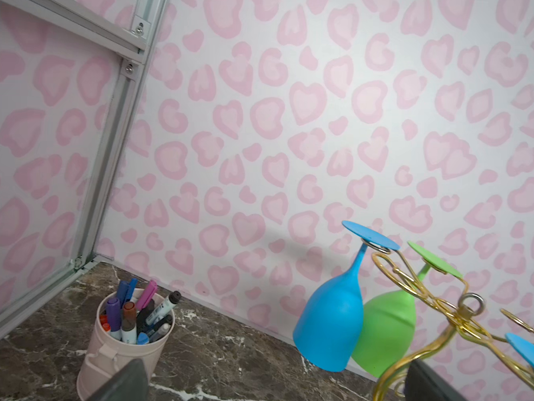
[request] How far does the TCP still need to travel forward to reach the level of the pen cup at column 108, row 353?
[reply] About 14.7cm, forward only.
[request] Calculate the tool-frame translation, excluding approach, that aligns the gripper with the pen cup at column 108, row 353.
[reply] Shift 18.9cm left and 17.7cm down.
